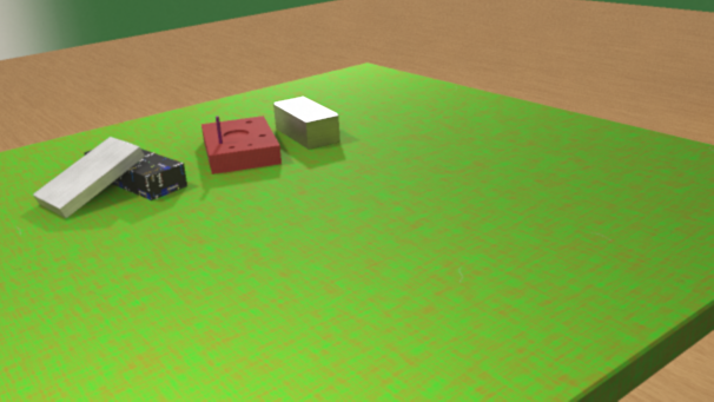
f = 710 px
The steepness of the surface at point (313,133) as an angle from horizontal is 90 deg.
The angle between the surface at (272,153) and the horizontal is 90 deg.
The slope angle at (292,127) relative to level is 90 deg.
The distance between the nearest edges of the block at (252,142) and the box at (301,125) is 0.7 inches.
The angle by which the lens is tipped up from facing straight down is 66 deg.
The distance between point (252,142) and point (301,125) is 2.7 inches.
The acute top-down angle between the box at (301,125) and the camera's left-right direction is 61 deg.
